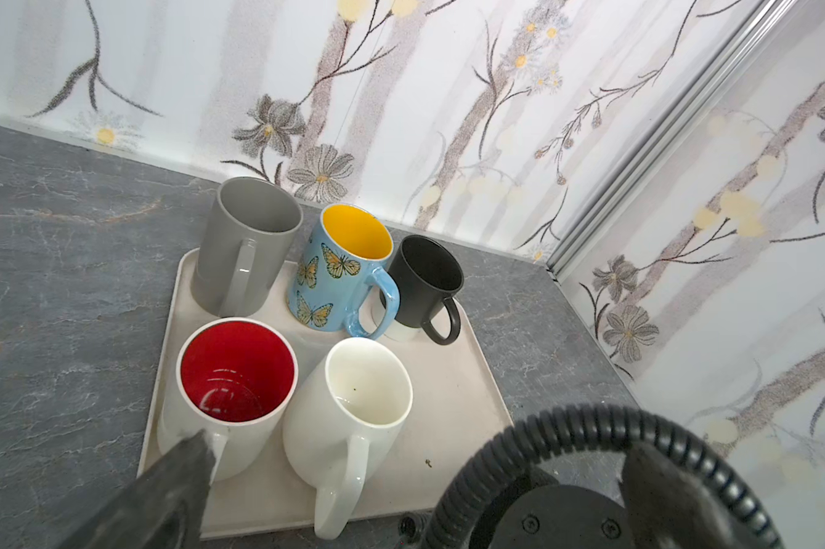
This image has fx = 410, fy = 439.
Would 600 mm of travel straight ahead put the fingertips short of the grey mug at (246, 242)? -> no
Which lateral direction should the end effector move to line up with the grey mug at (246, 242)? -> left
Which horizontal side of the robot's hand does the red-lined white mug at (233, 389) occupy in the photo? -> left
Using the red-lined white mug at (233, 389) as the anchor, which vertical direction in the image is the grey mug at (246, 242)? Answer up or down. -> up
